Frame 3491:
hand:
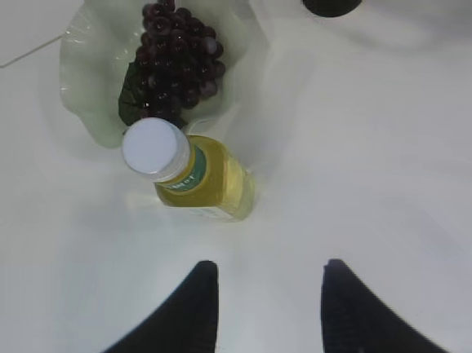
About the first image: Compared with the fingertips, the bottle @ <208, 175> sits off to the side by 45 mm to the left.
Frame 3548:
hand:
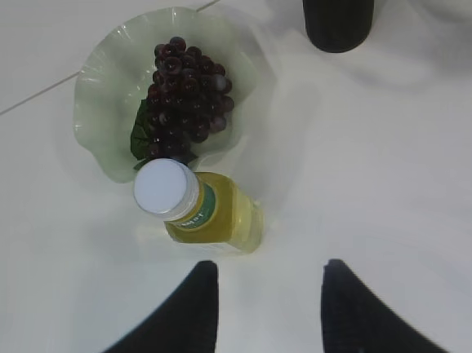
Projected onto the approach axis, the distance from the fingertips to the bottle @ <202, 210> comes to 167 mm.
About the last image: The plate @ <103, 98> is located 446 mm from the end effector's fingertips.
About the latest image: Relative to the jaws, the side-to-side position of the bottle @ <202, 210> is 46 mm to the left.
